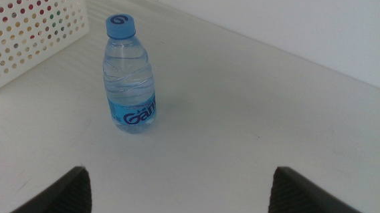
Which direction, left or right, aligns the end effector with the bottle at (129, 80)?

Left

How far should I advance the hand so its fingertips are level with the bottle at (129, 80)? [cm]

24.5 centimetres

